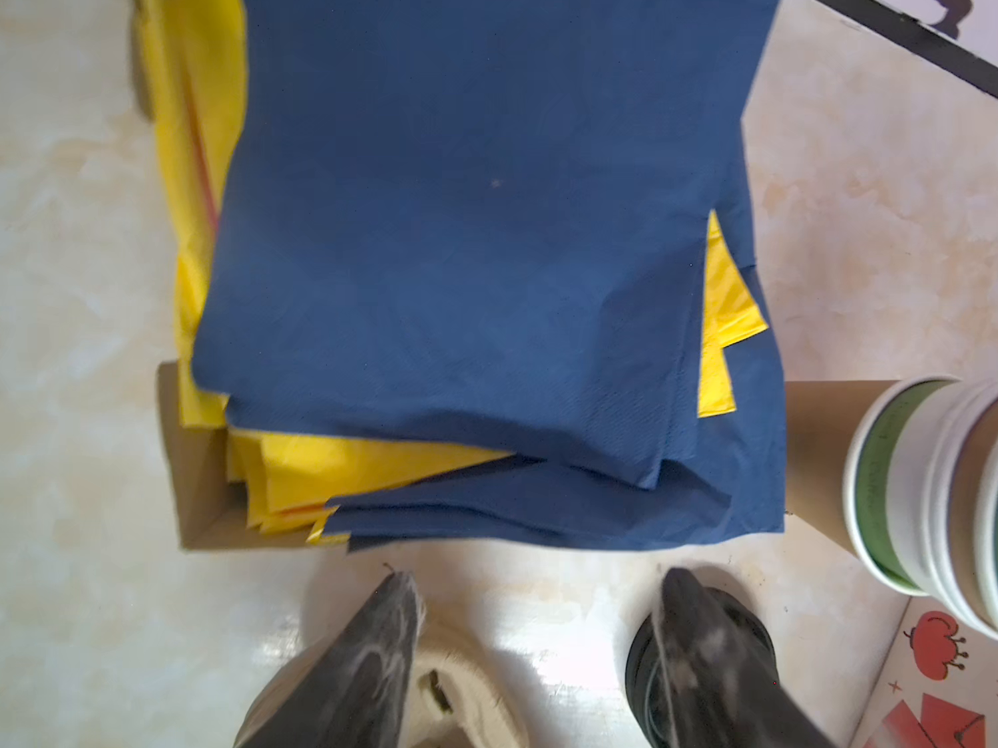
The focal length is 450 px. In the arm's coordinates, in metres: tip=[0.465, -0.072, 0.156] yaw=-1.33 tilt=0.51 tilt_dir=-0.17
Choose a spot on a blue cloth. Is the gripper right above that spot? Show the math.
Blue cloth: at (485, 152)
Spot straight below the gripper: (486, 491)
Error right in the picture: about 0.002 m
Error up in the picture: about 0.125 m
Picture right, in the arm's axes = (cos(yaw), sin(yaw)) = (cos(-1.33), sin(-1.33)) = (0.238, -0.971)
Picture up, in the arm's axes = (-sin(yaw), cos(yaw)) = (0.971, 0.238)
Move = error right * picture right + error up * picture up = 0.002 * (0.238, -0.971) + 0.125 * (0.971, 0.238) = (0.122, 0.028) m
Goal = tip + move = (0.465, -0.072) + (0.122, 0.028) = (0.587, -0.044) m
Distance to move = sqrt(0.122^2 + 0.028^2) = 0.125 m
Lined up (within 0.02 m)? 0.125 >= 0.02, so no
